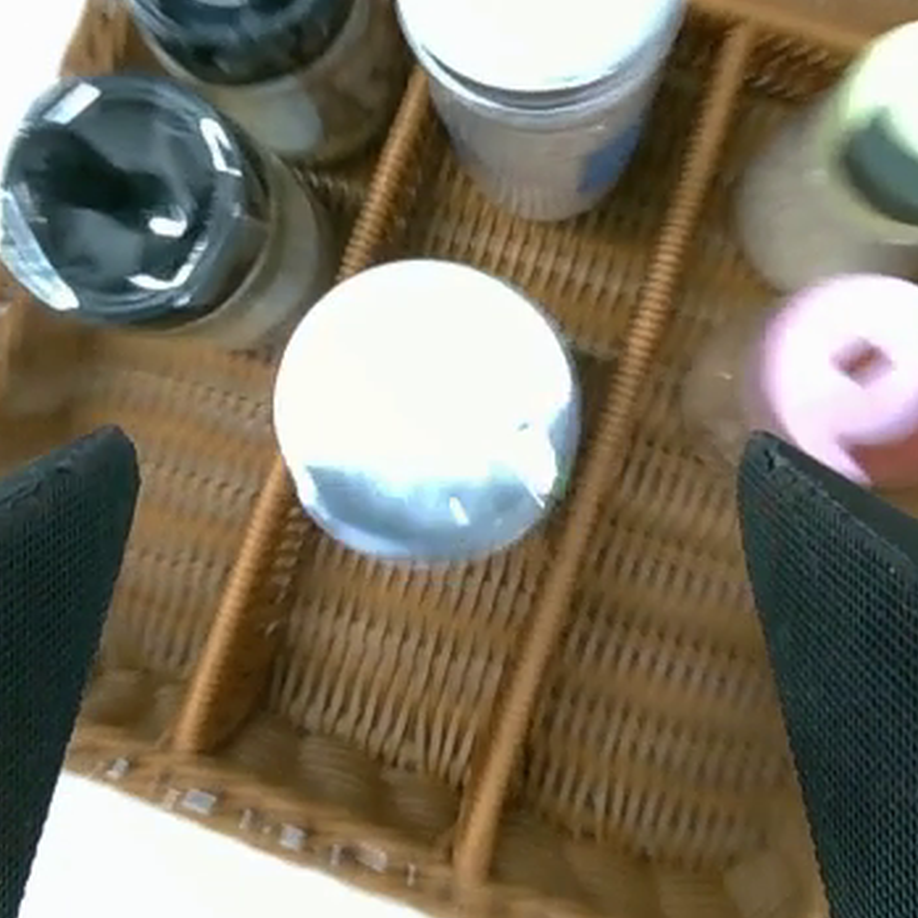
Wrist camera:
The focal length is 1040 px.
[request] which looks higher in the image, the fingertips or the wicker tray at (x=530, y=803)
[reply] The fingertips.
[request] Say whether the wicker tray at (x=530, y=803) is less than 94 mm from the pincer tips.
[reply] nope
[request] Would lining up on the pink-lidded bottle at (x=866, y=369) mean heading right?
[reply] yep
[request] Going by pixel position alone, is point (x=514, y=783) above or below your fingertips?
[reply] Below.
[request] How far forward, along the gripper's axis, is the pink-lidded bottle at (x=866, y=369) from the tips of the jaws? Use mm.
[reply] Approximately 61 mm.
